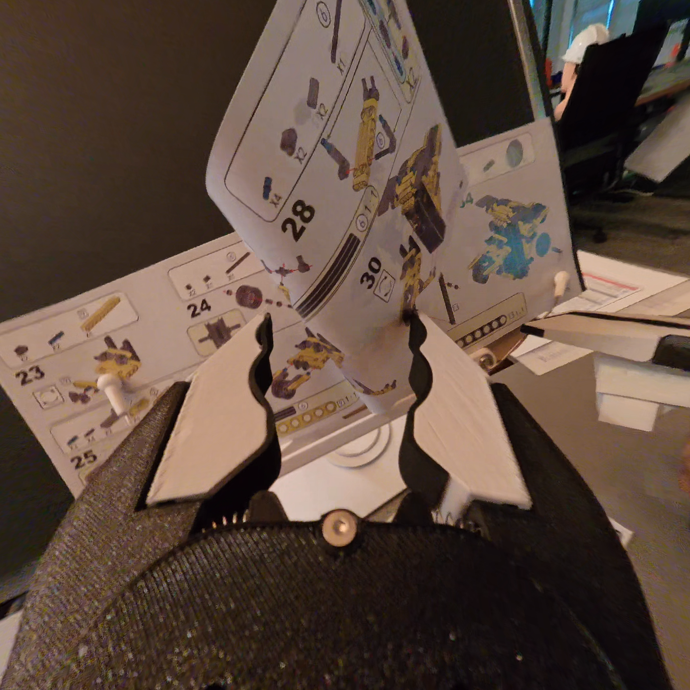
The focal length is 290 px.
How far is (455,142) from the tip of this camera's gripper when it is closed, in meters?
0.129

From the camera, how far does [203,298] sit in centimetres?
16.5

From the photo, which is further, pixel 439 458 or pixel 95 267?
pixel 95 267

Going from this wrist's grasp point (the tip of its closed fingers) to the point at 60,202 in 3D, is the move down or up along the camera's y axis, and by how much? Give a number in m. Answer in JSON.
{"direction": "up", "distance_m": 0.057}

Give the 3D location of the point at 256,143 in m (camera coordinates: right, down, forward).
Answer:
(-0.030, -0.069, 0.099)

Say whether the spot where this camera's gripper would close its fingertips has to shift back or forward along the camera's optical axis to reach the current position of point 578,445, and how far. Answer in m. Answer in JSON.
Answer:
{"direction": "forward", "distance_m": 0.123}

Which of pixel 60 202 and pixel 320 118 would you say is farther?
pixel 60 202

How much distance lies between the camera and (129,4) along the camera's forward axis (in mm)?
138

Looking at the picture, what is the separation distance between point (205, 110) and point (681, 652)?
16.10 inches

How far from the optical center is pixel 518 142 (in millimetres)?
183

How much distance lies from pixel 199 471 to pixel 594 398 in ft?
1.264

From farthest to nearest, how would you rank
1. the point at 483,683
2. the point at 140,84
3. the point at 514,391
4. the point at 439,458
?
the point at 514,391
the point at 140,84
the point at 439,458
the point at 483,683

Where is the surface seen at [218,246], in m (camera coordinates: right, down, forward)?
(-0.071, -0.055, 0.162)

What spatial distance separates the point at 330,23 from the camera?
0.109 metres

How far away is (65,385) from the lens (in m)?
0.155

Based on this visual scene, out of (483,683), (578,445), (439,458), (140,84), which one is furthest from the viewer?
(578,445)

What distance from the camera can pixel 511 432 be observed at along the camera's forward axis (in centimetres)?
7.5

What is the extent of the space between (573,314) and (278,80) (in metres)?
0.198

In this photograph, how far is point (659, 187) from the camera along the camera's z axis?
2.323 meters

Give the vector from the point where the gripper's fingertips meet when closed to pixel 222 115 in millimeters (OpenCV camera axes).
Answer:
(-65, -107, 0)

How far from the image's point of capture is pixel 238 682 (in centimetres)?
3.7

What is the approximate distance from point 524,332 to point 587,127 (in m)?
1.961

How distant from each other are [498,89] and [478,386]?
8.02 inches

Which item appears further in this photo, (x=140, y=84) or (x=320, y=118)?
(x=140, y=84)

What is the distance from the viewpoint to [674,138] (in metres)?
2.021

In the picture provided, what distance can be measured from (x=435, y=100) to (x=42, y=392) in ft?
0.868

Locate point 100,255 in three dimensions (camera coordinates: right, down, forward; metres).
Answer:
(-0.129, -0.047, 0.152)
